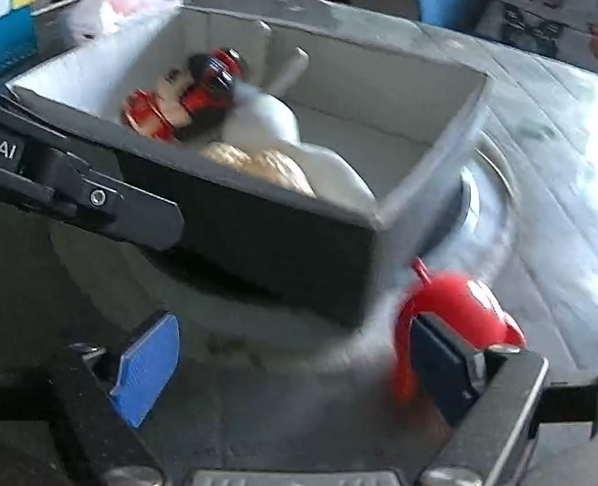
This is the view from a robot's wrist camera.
Operator: I'd like to know the distance between the spot at [269, 198] and the spot at [144, 173]. Use centimetres. Leave out the unit.
Robot: 7.9
Operator: I'd like to know the distance between the spot at [451, 192] and the spot at [103, 209]. Use centimetres. Leave out the unit.
Robot: 23.8
Operator: I'd like to know the distance between the spot at [204, 197] and the spot at [527, 15]. Use centimetres. Leave out the unit.
Robot: 146.8
